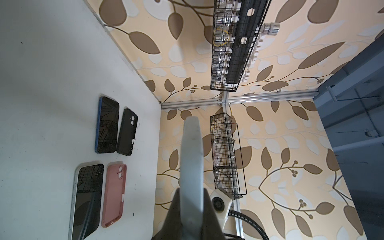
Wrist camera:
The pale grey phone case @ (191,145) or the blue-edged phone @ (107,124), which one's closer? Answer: the pale grey phone case
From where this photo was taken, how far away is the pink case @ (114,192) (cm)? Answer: 39.7 cm
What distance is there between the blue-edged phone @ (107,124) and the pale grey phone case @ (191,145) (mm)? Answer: 397 mm
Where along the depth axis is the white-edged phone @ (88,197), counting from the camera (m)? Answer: 0.311 m
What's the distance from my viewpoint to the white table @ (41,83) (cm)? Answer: 24.3 cm
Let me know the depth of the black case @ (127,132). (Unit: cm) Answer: 47.5 cm
